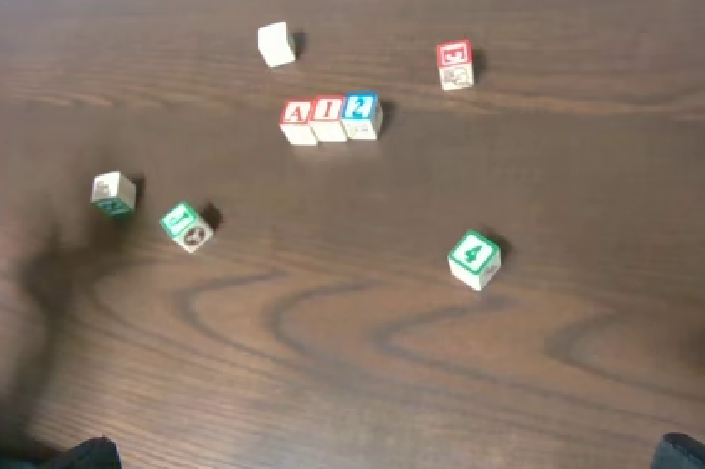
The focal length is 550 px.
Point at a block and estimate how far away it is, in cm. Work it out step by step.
Pixel: (474, 258)
Edge pixels: (461, 278), (490, 240)
Span in pixels = sqrt((490 - 461)^2 + (278 - 240)^2) = 48 px
True span: about 3.7 cm
Depth = focal length * true span / span in pixels = 550 * 3.7 / 48 = 42.4 cm
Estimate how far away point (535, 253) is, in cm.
43.3
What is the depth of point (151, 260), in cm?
52.5
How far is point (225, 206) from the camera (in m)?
0.528
